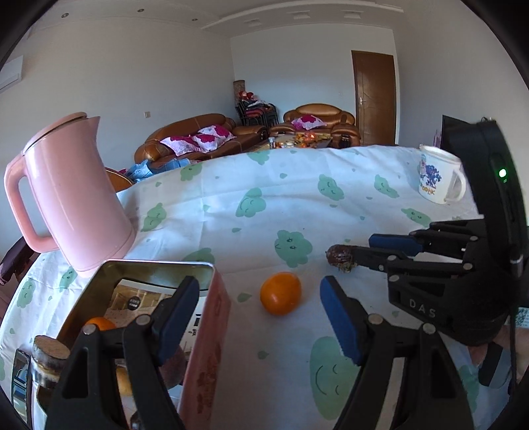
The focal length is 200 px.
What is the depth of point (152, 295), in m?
0.191
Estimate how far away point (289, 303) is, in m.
0.151
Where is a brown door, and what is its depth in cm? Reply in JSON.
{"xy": [375, 98], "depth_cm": 293.3}
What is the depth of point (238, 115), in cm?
391.5
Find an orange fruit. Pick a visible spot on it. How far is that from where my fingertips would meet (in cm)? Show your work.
Where the fingertips would meet: pixel (258, 278), depth ≈ 13.1 cm
Orange fruit: pixel (280, 292), depth ≈ 15.3 cm
Ahead = object depth - fingertip depth = 15.3 - 13.1 = 2.2 cm
Right of the fingertips ≈ 1.7 cm
Down from the fingertips ≈ 1.8 cm
Straight-line distance = √(ahead² + right² + down²) = √(2.2² + 1.7² + 1.8²) = 3.3 cm
